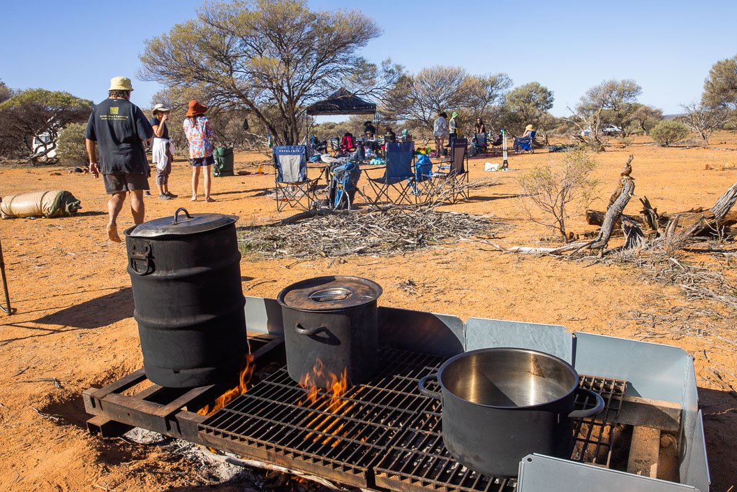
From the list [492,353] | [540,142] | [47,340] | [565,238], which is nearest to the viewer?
[492,353]

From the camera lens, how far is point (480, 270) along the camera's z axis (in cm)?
597

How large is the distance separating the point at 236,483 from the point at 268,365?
1.13m

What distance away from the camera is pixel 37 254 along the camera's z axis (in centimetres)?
706

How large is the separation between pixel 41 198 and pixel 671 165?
1649 cm

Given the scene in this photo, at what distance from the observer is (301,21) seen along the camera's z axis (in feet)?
72.2

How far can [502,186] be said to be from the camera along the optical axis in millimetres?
12988

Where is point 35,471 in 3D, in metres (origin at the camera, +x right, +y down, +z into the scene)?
(-1.62, 1.10, 2.63)

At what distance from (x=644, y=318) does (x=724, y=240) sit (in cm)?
312

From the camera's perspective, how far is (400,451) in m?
2.52

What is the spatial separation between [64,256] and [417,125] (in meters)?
36.7

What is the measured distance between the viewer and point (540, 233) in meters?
7.50

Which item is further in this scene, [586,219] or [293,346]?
[586,219]

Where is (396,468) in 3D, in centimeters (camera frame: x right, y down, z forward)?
(13, 101, 246)

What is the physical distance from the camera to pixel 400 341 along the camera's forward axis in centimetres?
368

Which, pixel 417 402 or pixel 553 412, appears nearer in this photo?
pixel 553 412

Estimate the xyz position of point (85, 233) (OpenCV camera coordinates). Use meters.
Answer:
(-4.39, -0.20, 8.36)

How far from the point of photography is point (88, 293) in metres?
5.38

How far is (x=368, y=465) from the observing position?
7.66 ft

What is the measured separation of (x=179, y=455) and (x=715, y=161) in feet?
63.1

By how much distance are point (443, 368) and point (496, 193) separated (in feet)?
31.7

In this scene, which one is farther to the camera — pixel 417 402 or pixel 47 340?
pixel 47 340

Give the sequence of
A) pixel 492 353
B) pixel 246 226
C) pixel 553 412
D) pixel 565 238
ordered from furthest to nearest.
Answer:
1. pixel 246 226
2. pixel 565 238
3. pixel 492 353
4. pixel 553 412
